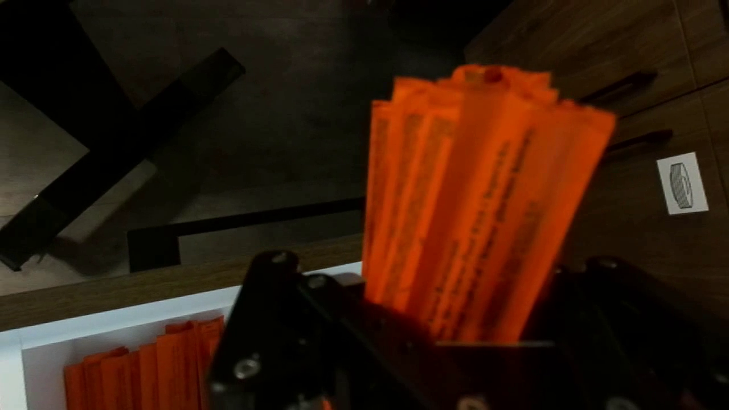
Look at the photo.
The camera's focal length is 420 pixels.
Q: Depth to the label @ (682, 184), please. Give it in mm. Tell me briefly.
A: Depth: 706 mm.
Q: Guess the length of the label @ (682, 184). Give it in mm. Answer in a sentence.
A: My estimate is 98 mm.
